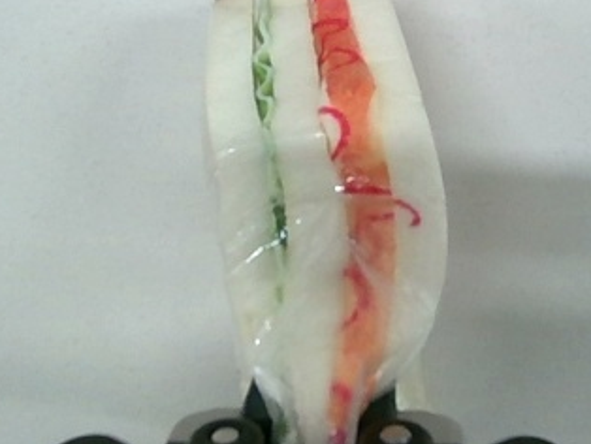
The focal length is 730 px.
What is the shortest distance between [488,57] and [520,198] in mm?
51

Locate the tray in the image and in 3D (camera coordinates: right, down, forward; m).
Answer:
(6, 155), at (-0.099, -0.024, 0.266)

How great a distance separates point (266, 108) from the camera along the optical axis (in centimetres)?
17.4

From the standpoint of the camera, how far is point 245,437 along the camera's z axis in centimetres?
12.3

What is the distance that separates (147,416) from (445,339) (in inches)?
4.46

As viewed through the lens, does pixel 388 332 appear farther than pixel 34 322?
No

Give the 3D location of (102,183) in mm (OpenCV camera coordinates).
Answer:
(-66, -14, 265)

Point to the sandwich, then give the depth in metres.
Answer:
[324, 211], 0.161 metres

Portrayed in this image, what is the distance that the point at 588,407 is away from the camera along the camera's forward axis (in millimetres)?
267

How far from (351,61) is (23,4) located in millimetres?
133

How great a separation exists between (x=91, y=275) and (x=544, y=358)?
167mm

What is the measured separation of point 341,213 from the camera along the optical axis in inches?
6.33

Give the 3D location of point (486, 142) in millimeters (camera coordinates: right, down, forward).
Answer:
(66, -28, 247)

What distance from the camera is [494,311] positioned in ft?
0.859

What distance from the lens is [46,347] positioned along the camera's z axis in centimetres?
28.3

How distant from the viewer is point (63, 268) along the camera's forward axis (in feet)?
0.901

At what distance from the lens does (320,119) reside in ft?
0.552

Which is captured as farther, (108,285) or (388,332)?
(108,285)

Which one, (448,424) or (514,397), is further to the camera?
(514,397)
